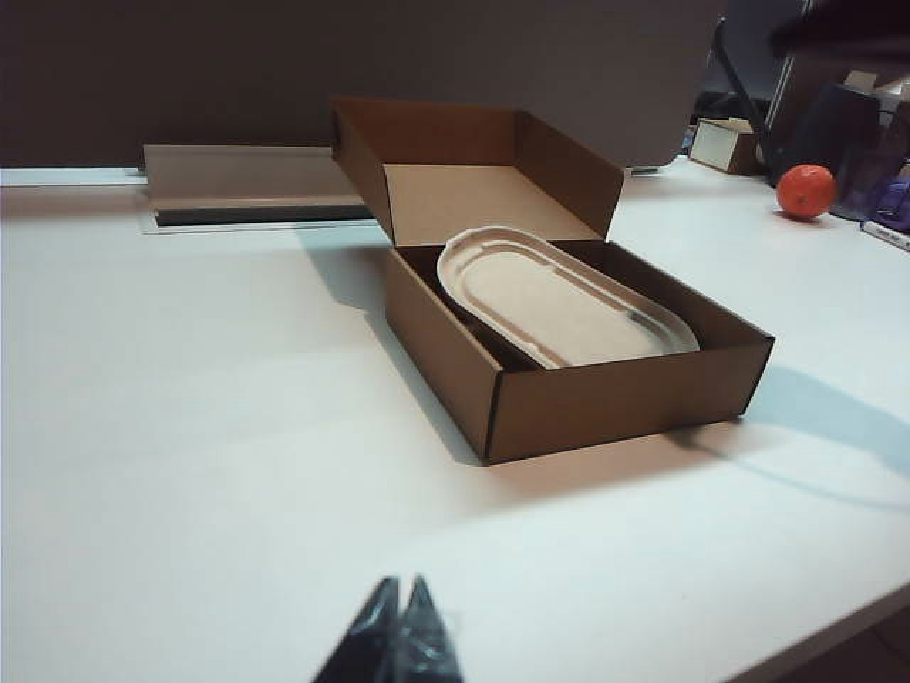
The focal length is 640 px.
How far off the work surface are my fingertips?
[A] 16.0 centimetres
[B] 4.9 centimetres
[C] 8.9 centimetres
A
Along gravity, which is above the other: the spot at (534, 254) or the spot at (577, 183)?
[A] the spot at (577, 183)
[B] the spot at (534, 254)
A
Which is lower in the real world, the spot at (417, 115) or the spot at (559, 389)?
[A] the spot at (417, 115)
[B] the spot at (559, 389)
B
